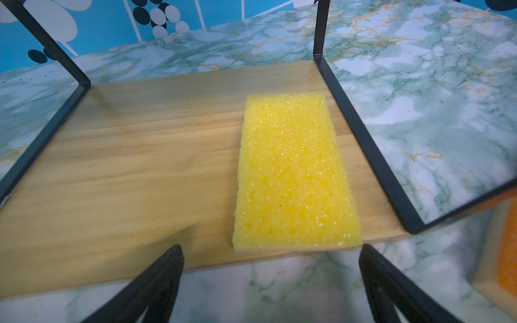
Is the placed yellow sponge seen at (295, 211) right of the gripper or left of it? Right.
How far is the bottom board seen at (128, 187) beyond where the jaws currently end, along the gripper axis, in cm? 4.9 centimetres.
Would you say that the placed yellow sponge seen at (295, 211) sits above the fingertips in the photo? Yes.
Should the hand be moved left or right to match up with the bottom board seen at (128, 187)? Left.
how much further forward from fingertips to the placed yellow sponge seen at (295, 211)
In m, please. 0.013 metres.
